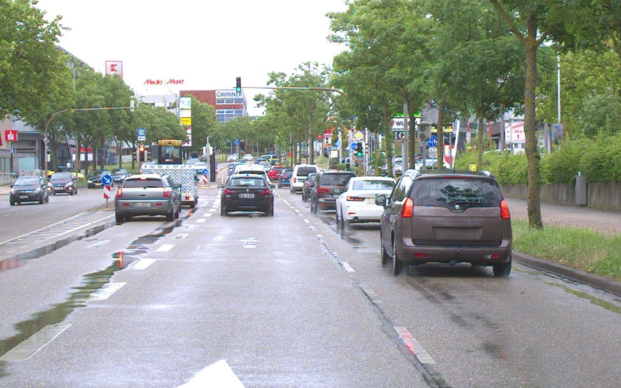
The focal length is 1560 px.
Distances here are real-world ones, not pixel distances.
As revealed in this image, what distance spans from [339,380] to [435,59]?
37463 millimetres

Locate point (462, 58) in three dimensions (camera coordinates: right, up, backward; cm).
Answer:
(385, 342, -3975)

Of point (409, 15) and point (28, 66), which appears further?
point (28, 66)

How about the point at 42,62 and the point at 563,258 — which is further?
the point at 42,62

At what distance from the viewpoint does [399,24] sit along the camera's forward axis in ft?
157

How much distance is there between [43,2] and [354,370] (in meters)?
53.9

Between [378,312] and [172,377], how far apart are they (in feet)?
19.4

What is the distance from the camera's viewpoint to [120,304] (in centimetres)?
1820

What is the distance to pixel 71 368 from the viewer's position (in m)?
12.2

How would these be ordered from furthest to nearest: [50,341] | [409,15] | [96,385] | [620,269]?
[409,15] → [620,269] → [50,341] → [96,385]

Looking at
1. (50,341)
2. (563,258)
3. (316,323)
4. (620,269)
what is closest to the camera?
(50,341)

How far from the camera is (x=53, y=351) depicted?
521 inches

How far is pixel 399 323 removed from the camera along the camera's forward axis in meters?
16.4

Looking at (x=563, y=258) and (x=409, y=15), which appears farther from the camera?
(x=409, y=15)

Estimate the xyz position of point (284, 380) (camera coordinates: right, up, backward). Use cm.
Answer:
(-20, -138, -1168)

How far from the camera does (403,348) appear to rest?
13779 mm

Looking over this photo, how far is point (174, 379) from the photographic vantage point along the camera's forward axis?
11719 millimetres

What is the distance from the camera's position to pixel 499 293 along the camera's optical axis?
66.9 feet

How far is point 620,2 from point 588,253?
14.9 ft

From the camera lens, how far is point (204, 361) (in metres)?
12.8

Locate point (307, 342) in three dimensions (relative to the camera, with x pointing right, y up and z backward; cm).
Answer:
(-3, -135, -1432)

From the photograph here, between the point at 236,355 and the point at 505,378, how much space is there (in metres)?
2.42

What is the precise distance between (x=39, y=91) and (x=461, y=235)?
160 feet
